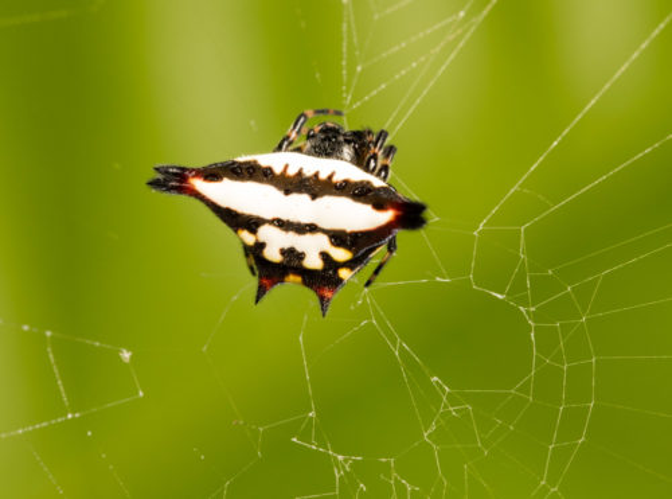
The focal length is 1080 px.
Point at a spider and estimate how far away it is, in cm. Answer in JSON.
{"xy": [307, 203], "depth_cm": 4.8}
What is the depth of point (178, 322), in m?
0.057
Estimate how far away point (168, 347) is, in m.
0.057
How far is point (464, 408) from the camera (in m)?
0.051
